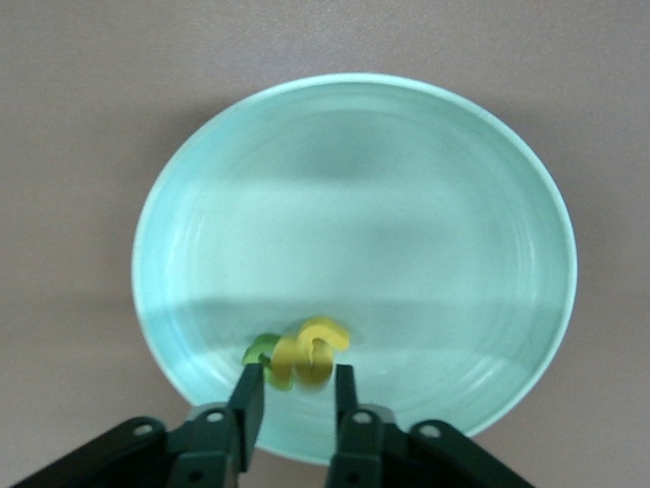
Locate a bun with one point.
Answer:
I can't answer that: there isn't a bun in the photo.
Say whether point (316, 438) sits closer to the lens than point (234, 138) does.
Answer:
No
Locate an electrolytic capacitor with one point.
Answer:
There isn't an electrolytic capacitor in this view.
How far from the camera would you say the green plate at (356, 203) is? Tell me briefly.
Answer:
About 18.2 centimeters.
